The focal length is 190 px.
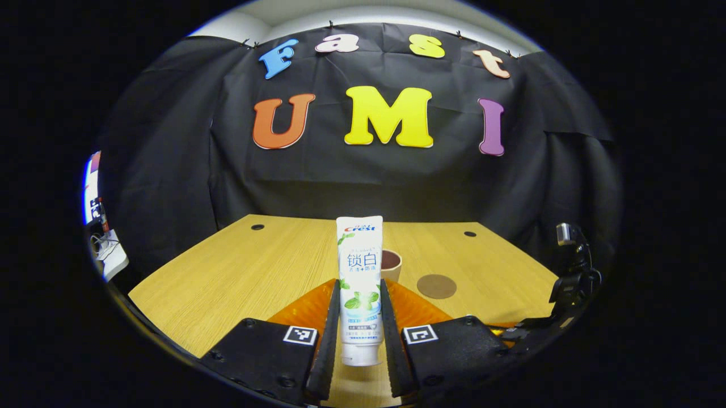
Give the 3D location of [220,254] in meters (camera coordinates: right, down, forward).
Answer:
(-0.425, 0.157, 0.407)

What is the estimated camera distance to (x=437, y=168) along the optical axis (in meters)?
0.643

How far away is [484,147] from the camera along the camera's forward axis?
0.581 metres

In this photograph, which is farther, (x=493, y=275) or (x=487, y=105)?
(x=487, y=105)

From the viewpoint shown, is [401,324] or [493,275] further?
[493,275]

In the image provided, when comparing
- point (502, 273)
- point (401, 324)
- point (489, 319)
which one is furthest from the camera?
point (502, 273)

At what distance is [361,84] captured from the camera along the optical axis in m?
0.547

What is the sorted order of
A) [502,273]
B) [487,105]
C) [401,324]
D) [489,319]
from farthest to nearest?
1. [487,105]
2. [502,273]
3. [489,319]
4. [401,324]

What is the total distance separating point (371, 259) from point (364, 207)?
1.906 feet

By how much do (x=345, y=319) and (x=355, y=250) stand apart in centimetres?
5.7

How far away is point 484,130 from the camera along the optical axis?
0.561 m

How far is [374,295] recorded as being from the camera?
0.112 metres

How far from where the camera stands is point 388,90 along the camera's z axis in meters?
0.552

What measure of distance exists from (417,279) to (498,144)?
0.697 meters

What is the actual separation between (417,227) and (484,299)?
41.6 cm

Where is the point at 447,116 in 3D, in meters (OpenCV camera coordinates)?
(0.335, -0.410, 0.572)

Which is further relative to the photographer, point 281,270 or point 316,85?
point 316,85

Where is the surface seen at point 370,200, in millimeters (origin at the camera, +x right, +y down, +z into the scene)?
(32, -34, 693)

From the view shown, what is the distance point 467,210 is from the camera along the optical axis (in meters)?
0.693

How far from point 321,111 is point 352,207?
44.9cm

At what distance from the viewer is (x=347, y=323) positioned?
0.332 feet

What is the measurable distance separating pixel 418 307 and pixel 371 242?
0.200 feet

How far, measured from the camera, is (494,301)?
0.870ft
